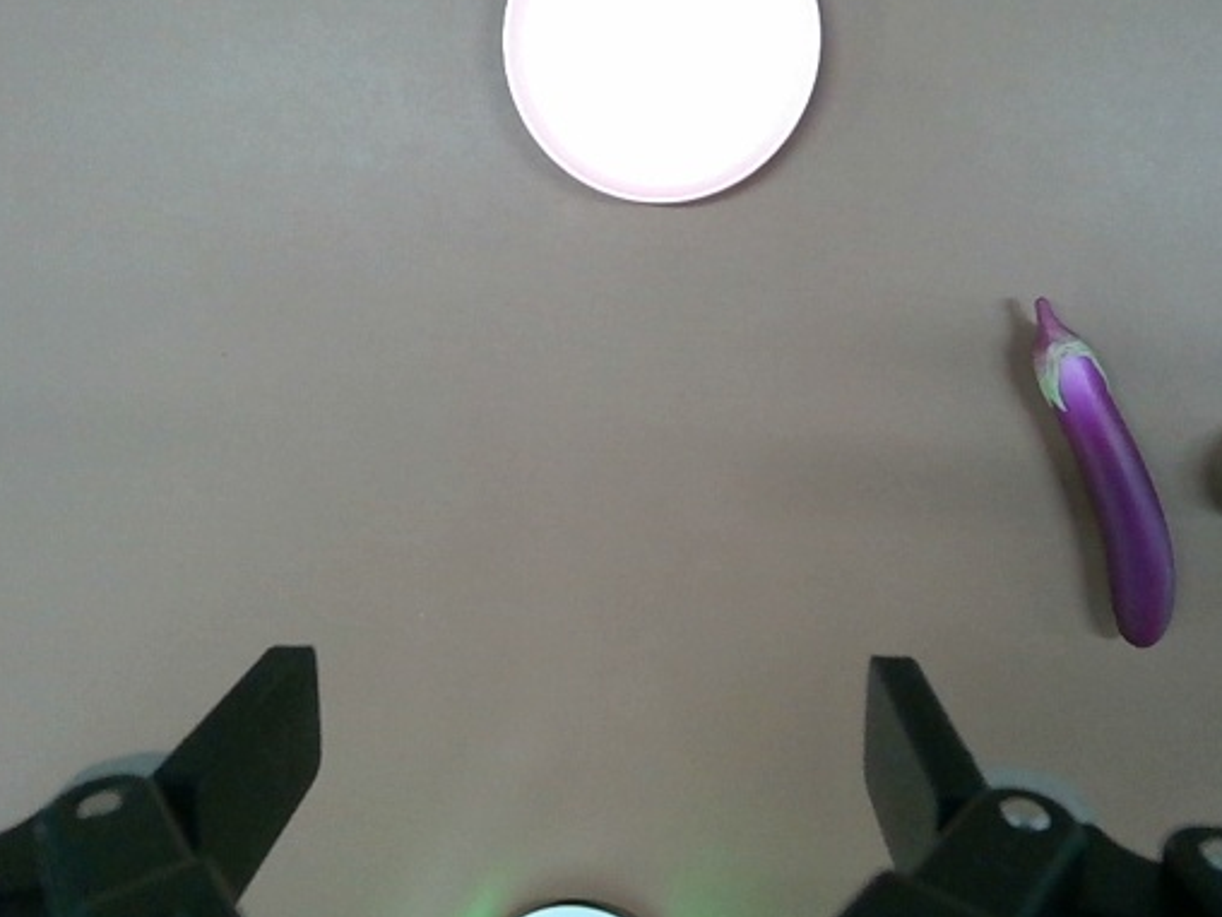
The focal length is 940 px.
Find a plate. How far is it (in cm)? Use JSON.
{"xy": [662, 15], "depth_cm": 59.4}
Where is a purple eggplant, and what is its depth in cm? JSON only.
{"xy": [1139, 552], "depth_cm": 61.1}
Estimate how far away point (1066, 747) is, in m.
0.673
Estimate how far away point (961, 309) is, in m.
0.625
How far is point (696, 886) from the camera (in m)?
0.705
